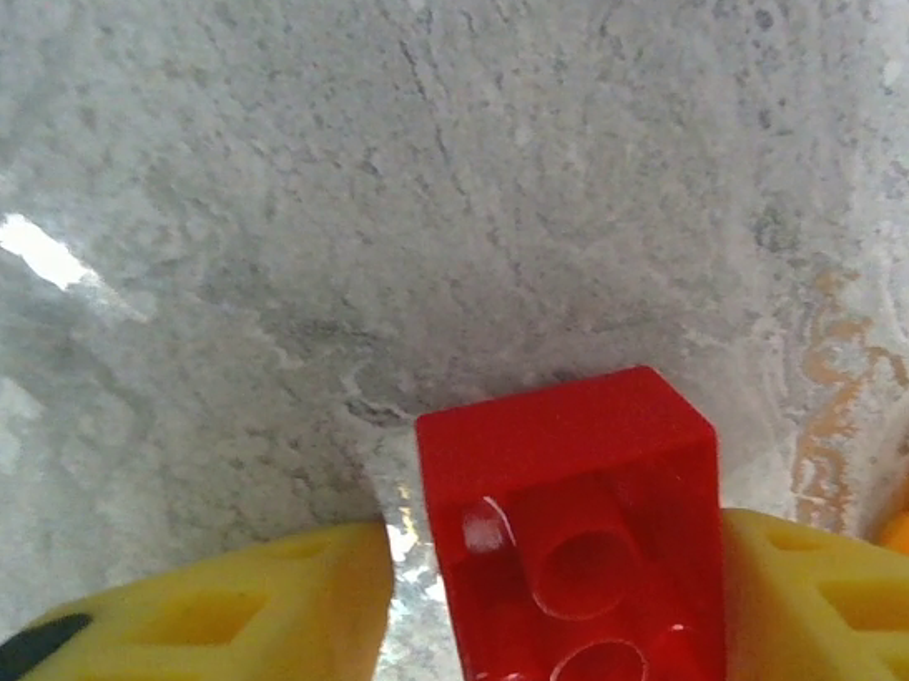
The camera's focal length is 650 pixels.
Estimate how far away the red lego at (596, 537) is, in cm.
7.8
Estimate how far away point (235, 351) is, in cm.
7.8
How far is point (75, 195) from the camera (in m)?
0.07
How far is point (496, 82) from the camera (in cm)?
7.6
